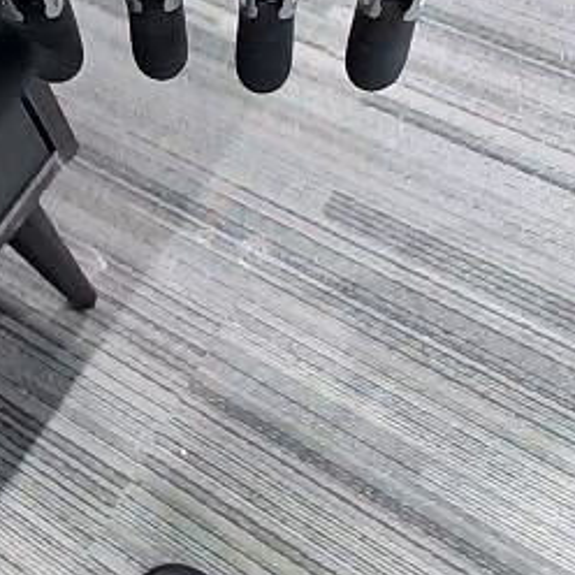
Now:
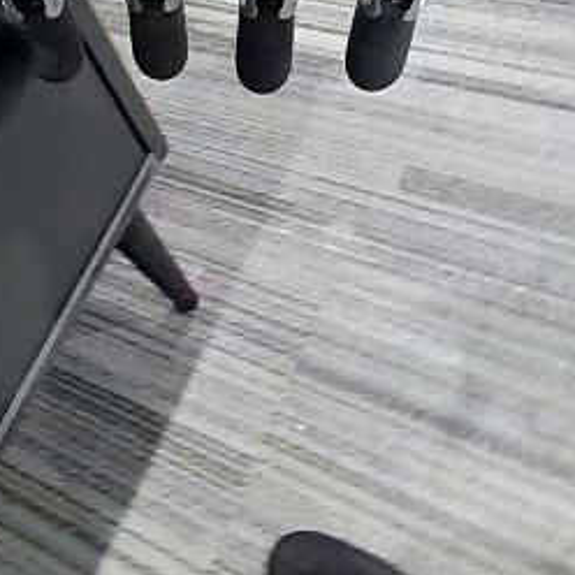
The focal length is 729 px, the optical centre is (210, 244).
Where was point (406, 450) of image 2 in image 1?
[288, 491]
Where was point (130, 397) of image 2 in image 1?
[6, 395]
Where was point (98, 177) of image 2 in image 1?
out of view
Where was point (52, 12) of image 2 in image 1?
on the gripper
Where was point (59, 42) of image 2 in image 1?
on the gripper
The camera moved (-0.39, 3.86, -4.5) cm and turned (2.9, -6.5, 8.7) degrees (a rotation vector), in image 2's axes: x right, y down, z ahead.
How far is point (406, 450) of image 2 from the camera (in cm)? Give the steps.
Same point in image 1: (288, 491)
Lens distortion: small
With the camera's turn undone = (288, 491) rotated by (-2.9, 6.5, -8.7) degrees = (416, 517)
Parallax in y = 517 - 450 = 67 px
Pixels from centre = 517 - 244 = 273 px
Depth = (focal length * move down - pixels from centre * move ahead) / parallax = (729 * 3.86 - 273 * (-4.5)) / 67 = (2813.94 - (-1228.5)) / 67 = 4042.44 / 67 = 60.3 cm
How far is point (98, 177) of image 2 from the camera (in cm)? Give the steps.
Same point in image 1: out of view, so can't triangulate
Depth by eye ~ 46.0 cm
